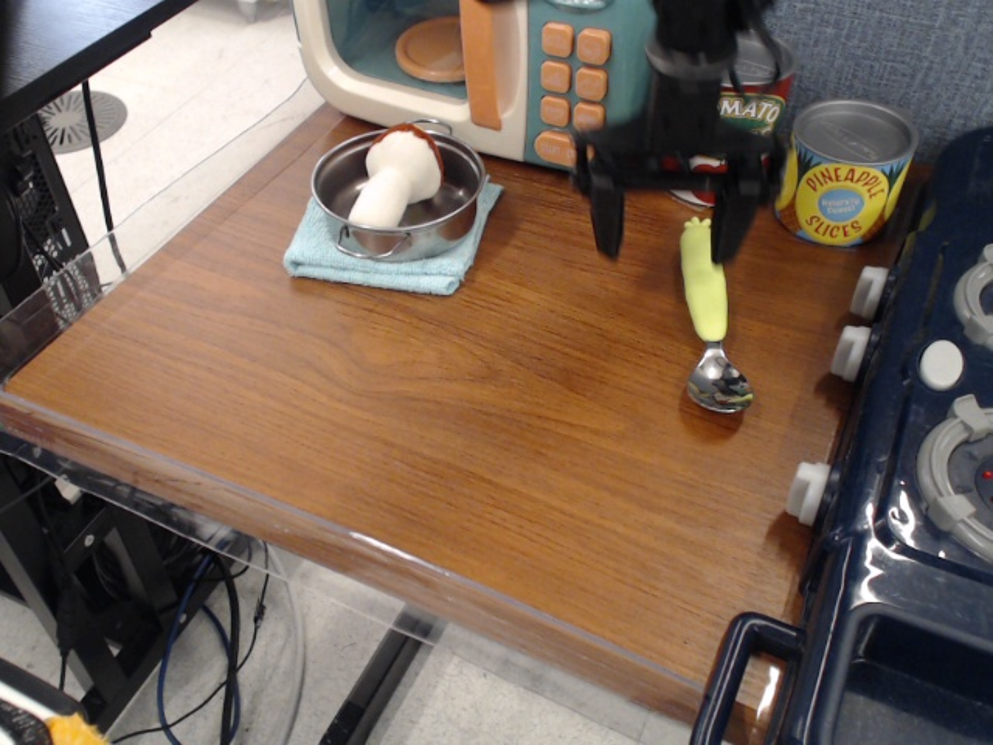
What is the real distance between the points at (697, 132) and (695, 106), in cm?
1.4
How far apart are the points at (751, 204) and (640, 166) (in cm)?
5.6
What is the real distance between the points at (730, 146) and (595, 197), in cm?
6.7
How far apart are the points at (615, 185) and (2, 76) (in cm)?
33.3
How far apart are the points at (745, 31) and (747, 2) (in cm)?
1.5
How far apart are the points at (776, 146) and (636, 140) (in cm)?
6.4
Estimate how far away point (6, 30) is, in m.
0.14
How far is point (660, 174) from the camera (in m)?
0.45
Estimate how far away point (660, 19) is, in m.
0.40
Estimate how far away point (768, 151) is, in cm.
43.5
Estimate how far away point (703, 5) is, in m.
0.38
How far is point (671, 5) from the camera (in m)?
0.39
